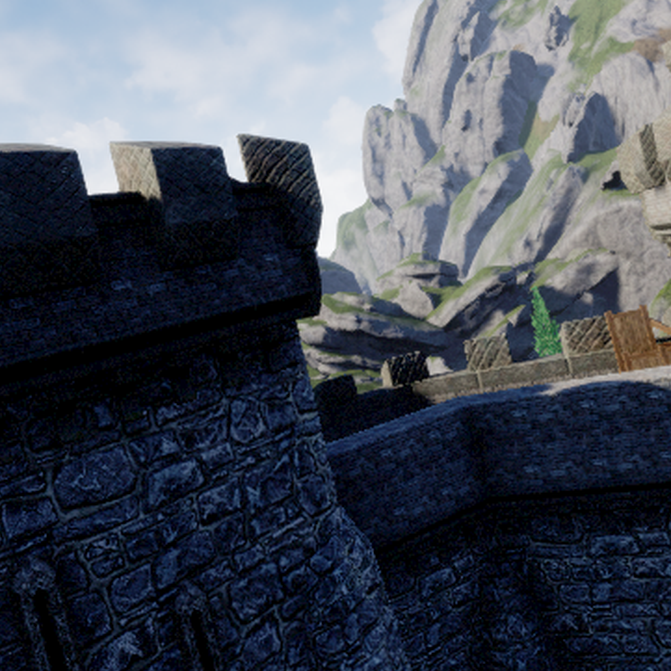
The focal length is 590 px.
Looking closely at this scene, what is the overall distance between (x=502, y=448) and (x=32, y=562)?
12159mm

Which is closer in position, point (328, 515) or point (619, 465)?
point (328, 515)

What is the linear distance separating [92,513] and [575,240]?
279 ft

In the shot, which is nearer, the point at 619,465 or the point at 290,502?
the point at 290,502

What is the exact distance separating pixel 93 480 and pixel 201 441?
194cm

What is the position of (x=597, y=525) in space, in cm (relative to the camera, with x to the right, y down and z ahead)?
(669, 493, 1669)

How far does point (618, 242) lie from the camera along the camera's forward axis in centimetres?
7899

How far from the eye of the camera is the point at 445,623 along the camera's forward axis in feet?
53.9

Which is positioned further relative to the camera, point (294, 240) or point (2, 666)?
point (294, 240)

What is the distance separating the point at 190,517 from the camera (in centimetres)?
955

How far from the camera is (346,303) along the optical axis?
250ft

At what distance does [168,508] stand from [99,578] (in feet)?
4.68

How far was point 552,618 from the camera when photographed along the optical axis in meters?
17.3

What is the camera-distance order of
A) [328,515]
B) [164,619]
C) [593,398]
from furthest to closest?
[593,398], [328,515], [164,619]

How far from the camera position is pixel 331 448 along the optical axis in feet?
48.5

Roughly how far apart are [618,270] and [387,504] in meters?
74.5

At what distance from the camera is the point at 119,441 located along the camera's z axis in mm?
8798

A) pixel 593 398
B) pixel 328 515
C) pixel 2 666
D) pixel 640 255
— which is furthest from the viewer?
pixel 640 255

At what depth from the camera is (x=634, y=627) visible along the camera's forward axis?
55.3 feet

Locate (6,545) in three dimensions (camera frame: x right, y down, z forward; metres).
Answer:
(-4.43, 2.81, 7.52)

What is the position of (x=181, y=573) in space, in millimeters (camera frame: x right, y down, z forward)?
(-2509, 3790, 9334)

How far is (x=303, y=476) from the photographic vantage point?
11.4m

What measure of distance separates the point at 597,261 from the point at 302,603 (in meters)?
78.0
